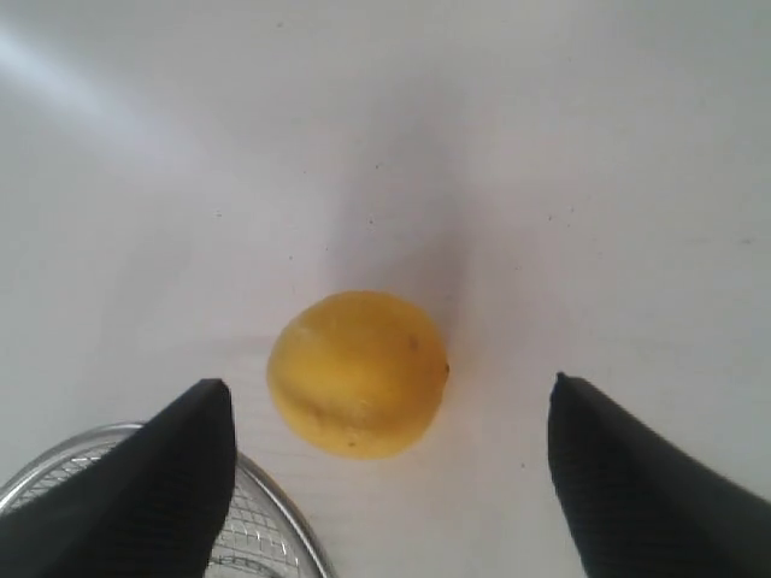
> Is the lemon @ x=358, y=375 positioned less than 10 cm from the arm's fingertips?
Yes.
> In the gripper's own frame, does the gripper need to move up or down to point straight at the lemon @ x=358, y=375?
Down.
